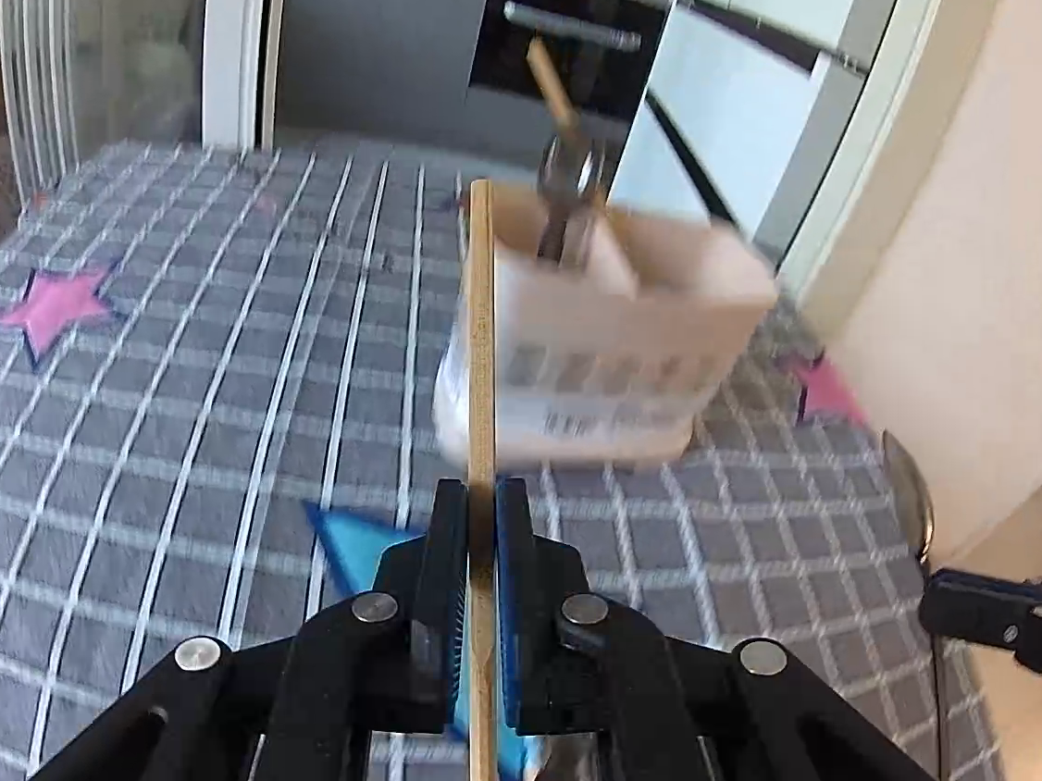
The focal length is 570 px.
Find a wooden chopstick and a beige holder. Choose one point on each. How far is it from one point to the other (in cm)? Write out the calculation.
Wooden chopstick: pixel (479, 767), depth: about 10.3 cm
Beige holder: pixel (614, 349), depth: about 26.0 cm
Gap across the image: about 11.2 cm
Depth gap = 26.0 - 10.3 = 15.7 cm
Total distance = sqrt(gap across the image^2 + depth gap^2) = sqrt(11.2^2 + 15.7^2) = 19.3 cm
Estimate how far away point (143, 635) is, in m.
0.19
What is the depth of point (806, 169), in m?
0.60
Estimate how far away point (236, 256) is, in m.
0.41
